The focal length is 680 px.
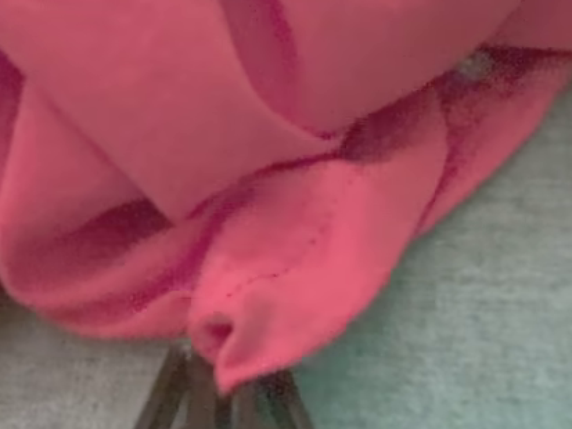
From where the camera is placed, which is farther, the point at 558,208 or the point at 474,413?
the point at 558,208

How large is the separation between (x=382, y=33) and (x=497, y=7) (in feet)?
0.07

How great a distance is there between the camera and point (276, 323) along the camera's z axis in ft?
0.30

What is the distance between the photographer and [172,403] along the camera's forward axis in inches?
3.39

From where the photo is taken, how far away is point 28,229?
0.312ft

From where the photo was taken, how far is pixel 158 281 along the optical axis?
0.341 ft

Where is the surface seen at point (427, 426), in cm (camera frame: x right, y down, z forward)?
(1.9, 3.0, 9.4)

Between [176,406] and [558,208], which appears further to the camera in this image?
[558,208]

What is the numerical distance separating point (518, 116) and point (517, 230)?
0.02 metres

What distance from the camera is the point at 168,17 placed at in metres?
0.09

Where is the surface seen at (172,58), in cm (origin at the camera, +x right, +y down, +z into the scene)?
(-1.5, -2.1, 9.3)

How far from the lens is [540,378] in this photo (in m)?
0.10

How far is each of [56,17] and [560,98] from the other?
0.10 metres

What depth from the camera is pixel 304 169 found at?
10.8 cm

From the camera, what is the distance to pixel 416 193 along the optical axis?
0.11m

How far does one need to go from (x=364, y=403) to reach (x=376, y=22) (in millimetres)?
55

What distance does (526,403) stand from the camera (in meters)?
0.10

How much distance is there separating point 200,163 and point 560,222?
62 millimetres

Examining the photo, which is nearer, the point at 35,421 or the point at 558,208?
the point at 35,421

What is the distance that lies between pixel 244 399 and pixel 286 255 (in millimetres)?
25

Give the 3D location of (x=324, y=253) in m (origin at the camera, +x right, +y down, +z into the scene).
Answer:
(0.005, 0.006, 0.100)
